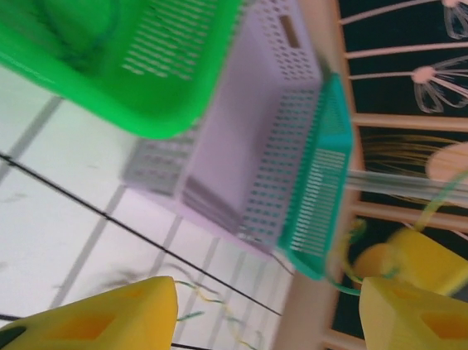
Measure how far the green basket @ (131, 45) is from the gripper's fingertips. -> 27.8cm.
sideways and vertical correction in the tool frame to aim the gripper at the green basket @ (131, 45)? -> Left by 12.3cm; up by 4.4cm.
